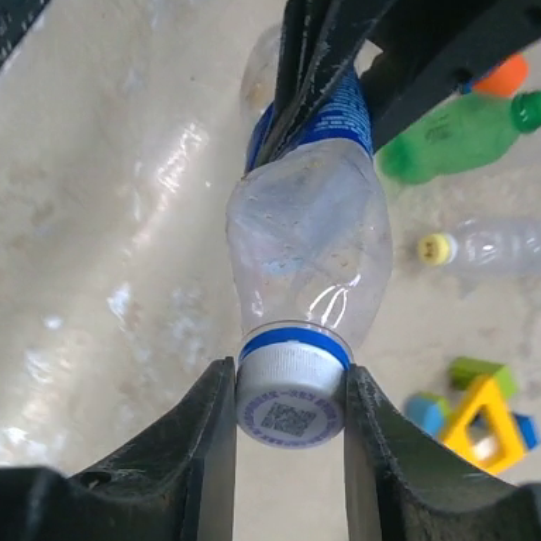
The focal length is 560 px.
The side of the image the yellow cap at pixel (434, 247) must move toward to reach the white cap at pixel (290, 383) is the left.
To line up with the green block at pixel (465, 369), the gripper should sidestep right.
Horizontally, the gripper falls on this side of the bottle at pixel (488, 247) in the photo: left
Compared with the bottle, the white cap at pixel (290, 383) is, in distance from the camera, closer.
